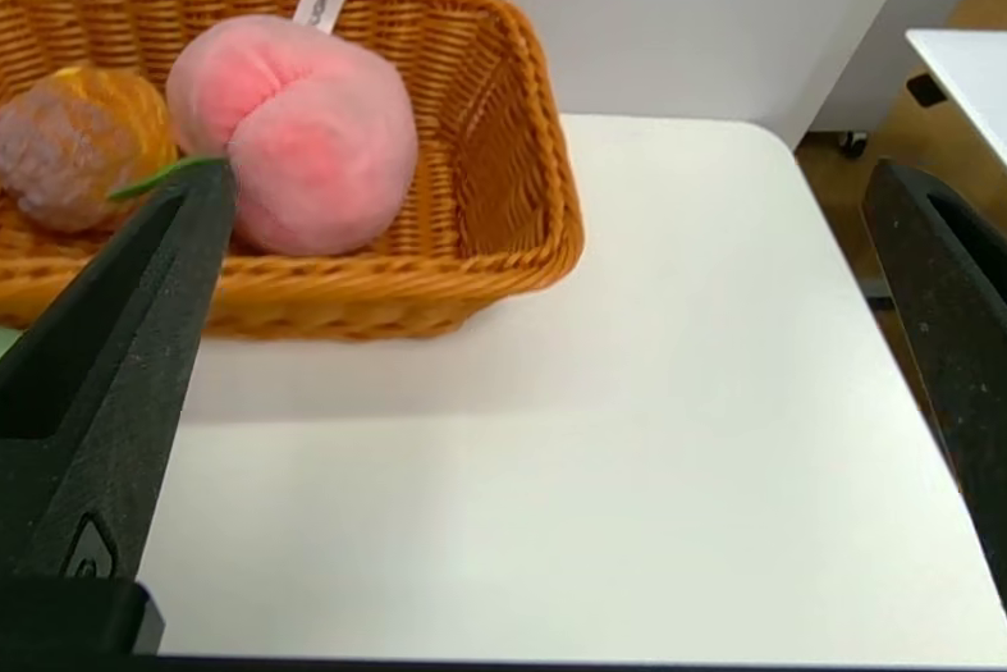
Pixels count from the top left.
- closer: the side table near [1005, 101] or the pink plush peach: the pink plush peach
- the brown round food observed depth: 34.2 cm
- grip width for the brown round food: 7.6 cm
